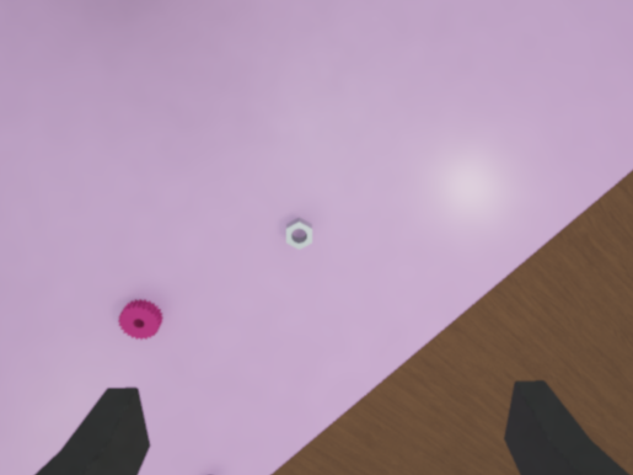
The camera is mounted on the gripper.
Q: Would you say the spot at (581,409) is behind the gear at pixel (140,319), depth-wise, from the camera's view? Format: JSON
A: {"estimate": true}
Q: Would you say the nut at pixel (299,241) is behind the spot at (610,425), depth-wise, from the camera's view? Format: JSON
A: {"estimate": false}
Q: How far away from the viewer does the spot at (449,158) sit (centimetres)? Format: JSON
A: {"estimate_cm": 34.4}
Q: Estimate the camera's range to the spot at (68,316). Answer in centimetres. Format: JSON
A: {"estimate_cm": 39.1}
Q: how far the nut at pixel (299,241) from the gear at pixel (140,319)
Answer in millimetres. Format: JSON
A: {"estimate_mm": 141}
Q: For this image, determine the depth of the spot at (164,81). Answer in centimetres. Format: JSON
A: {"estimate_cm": 31.9}
